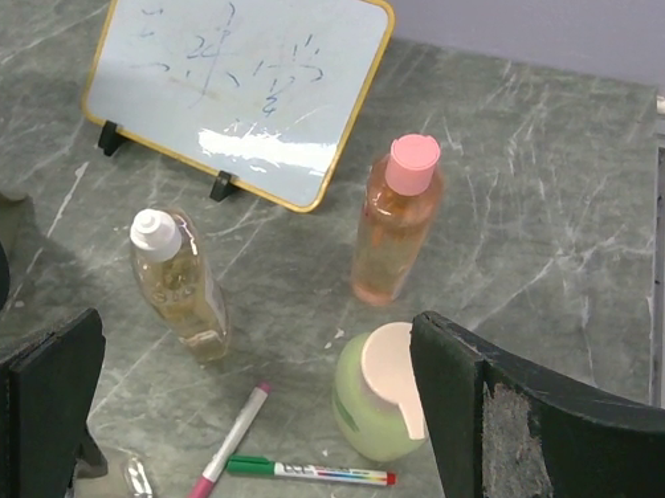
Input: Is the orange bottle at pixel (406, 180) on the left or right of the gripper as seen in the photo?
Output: Right
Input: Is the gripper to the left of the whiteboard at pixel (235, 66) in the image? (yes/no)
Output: No
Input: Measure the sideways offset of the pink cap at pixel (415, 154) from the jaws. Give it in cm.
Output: 9 cm to the right
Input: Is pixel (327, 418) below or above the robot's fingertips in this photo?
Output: Below
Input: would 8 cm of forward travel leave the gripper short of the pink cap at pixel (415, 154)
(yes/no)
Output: Yes
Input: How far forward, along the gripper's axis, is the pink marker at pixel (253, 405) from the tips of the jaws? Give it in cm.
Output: Around 11 cm
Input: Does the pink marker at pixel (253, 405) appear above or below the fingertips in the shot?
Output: Below
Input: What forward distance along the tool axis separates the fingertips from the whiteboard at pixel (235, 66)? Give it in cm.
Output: Around 40 cm
